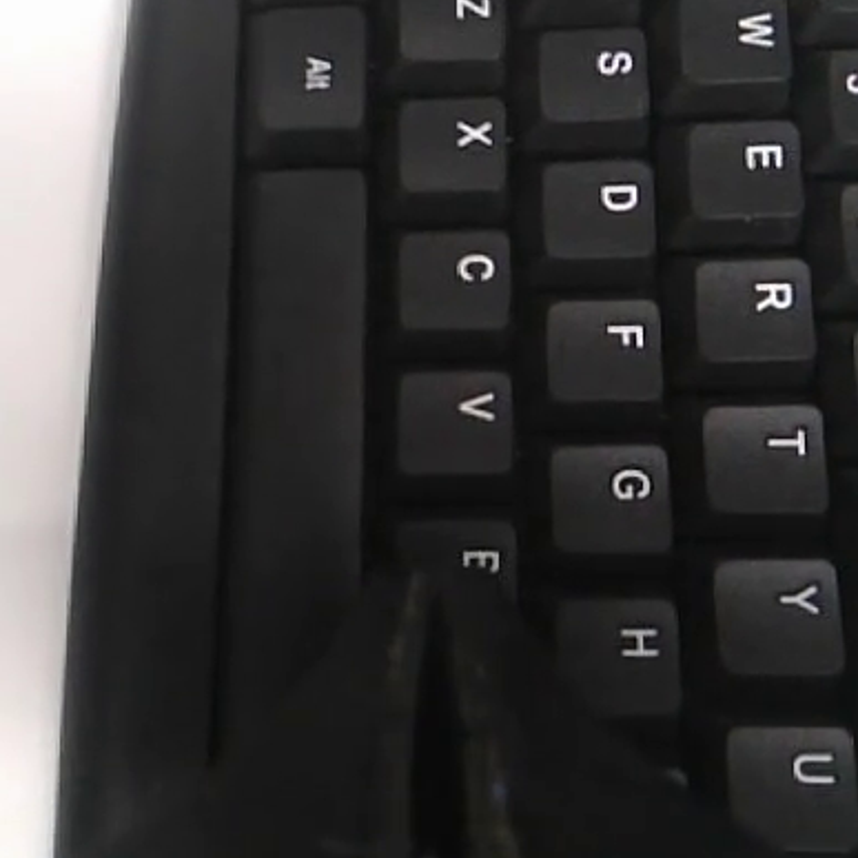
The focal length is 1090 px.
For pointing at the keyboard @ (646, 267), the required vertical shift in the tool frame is up.
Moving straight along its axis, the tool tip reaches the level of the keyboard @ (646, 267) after 3.7 centimeters.
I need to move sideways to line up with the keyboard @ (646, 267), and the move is 2.8 centimeters to the right.
